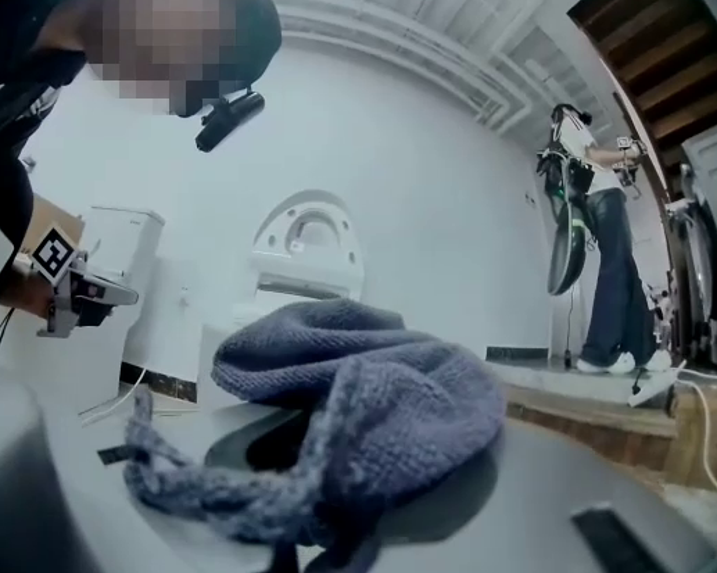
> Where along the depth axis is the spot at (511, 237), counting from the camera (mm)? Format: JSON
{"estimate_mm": 1428}
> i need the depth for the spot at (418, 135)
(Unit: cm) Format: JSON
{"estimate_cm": 129.2}
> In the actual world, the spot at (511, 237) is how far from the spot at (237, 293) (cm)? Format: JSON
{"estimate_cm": 187.3}
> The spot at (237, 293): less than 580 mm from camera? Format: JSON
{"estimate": false}
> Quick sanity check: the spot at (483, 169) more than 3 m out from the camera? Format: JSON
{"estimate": false}
